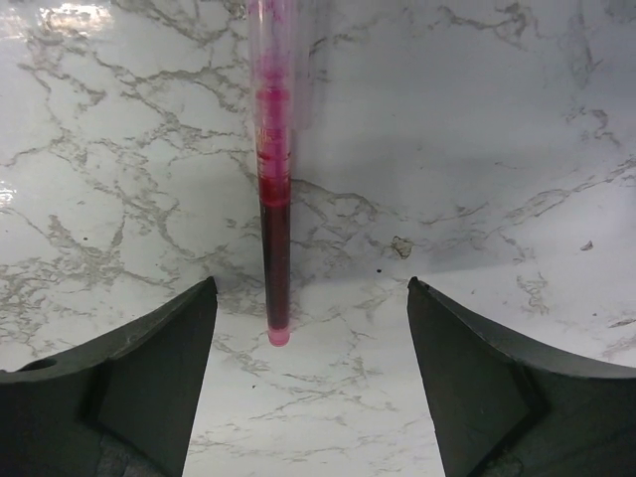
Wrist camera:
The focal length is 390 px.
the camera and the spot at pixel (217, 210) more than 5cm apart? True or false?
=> true
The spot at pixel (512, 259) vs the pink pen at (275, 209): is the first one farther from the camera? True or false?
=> true
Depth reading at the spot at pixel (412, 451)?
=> 30.1cm
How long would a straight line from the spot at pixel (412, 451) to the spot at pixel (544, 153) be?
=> 26.1cm
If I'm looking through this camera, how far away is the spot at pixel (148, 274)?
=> 14.3cm
